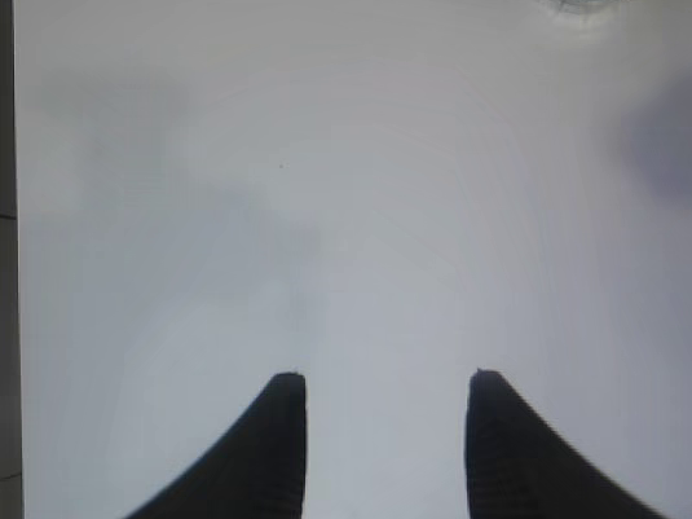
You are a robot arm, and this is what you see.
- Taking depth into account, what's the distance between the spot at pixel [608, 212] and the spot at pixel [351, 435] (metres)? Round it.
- 0.19 metres
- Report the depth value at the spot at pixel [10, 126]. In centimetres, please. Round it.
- 45 centimetres
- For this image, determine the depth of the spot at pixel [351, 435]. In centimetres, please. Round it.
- 37 centimetres
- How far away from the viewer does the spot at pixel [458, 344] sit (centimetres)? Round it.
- 36 centimetres
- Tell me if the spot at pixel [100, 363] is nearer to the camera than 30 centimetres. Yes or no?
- No
